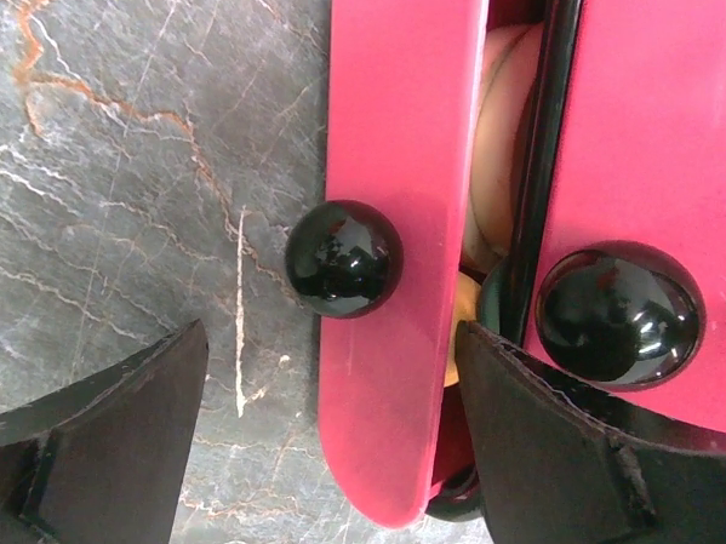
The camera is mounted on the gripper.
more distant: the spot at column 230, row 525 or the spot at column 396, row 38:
The spot at column 230, row 525
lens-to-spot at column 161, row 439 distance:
10.8 centimetres
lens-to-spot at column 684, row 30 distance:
11.2 centimetres
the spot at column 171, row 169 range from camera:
13.3 centimetres
